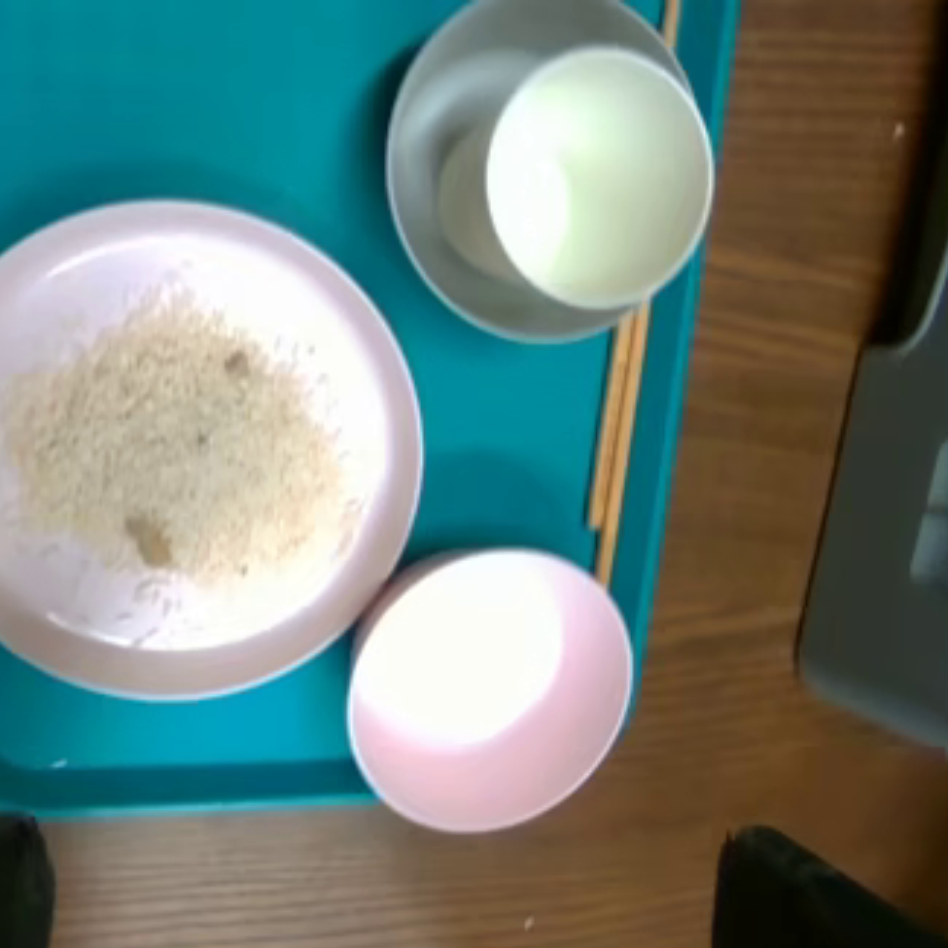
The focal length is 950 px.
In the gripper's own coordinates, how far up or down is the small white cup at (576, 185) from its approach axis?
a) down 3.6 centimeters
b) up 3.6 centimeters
b
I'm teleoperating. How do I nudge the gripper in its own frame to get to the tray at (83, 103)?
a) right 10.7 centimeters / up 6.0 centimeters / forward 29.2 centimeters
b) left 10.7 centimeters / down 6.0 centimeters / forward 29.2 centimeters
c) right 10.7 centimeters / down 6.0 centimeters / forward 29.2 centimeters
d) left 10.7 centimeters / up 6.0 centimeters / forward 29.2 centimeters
d
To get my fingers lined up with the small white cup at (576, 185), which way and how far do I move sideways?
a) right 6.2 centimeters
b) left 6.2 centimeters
a
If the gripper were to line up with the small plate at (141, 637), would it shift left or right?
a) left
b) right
a
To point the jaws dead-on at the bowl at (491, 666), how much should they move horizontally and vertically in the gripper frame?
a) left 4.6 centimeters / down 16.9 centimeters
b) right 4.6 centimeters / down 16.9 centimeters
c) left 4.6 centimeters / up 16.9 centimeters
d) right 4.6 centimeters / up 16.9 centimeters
b
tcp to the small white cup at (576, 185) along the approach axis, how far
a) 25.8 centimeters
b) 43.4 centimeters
a
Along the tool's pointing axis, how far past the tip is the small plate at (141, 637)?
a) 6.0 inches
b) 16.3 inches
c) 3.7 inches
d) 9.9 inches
d
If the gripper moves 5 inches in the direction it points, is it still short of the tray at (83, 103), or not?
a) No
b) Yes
b
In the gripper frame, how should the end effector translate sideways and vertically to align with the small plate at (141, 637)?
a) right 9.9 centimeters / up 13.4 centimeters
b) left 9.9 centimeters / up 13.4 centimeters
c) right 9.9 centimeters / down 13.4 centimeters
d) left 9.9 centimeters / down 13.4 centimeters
d
